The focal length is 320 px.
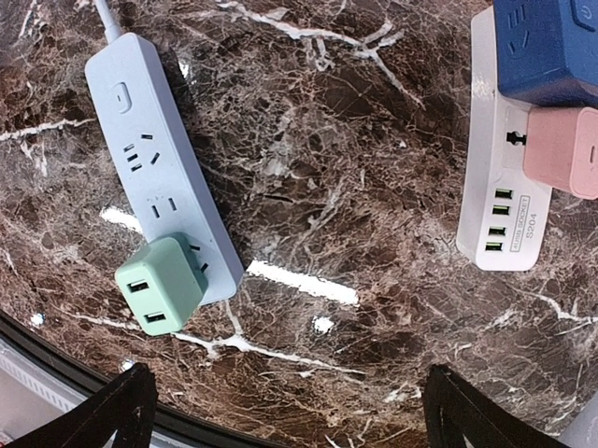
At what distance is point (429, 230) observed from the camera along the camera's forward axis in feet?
0.629

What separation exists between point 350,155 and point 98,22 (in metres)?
0.205

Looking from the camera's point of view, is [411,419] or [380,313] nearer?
[380,313]

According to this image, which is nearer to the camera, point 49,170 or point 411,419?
point 49,170

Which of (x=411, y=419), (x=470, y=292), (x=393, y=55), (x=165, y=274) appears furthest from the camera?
(x=411, y=419)

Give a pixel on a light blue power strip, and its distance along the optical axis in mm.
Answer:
[159, 169], 170 mm

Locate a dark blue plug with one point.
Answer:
(551, 47)

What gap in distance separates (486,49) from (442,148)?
0.067 metres

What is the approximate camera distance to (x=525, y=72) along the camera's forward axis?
4.17 inches

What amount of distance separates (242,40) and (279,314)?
18.2 cm

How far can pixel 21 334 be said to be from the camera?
26.9 centimetres

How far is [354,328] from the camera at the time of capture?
216 millimetres

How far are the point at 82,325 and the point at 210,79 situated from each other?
24.3 centimetres

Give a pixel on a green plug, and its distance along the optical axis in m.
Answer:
[161, 285], 0.139 m

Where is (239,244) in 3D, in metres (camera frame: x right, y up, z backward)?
(-0.033, -0.013, -0.207)

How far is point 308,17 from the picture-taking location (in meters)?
0.163

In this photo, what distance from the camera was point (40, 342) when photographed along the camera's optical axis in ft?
0.872

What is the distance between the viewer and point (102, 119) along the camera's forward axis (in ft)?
0.539

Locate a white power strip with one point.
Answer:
[499, 187]

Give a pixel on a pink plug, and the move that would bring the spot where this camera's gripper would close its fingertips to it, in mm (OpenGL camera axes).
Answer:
(563,149), offset (128, 87, -16)

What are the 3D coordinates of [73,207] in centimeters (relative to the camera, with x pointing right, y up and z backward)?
(-17.2, 1.3, -21.4)

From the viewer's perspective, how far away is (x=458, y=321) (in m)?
0.208
